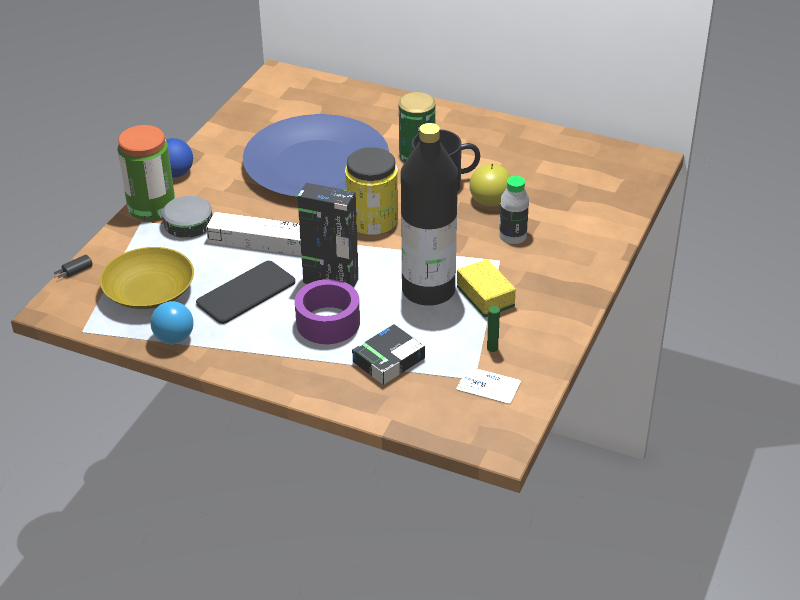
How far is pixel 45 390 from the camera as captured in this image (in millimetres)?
3291

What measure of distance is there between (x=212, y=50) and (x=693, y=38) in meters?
2.361

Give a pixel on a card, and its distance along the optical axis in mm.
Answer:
(488,385), 2111 mm

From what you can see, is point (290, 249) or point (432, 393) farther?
point (290, 249)

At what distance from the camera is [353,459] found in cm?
311.3

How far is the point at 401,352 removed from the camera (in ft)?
6.988

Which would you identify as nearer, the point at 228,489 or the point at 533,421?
the point at 533,421

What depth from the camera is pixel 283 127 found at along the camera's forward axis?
2.622m

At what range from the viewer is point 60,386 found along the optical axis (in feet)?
10.829

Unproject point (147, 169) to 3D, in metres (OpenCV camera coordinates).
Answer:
(-0.427, -0.221, 2.359)

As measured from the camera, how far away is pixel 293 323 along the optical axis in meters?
2.224

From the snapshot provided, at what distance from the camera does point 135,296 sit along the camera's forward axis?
89.47 inches

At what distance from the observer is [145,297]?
89.39 inches

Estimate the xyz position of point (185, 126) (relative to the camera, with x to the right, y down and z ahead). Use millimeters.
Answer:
(-637, -515, 4145)

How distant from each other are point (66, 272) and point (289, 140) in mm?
521

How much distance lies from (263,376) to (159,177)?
0.456 metres

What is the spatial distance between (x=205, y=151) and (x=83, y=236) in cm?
124.8

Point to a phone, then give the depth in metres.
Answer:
[245,292], 2.271 metres

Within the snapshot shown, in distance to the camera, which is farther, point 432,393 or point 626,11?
point 626,11
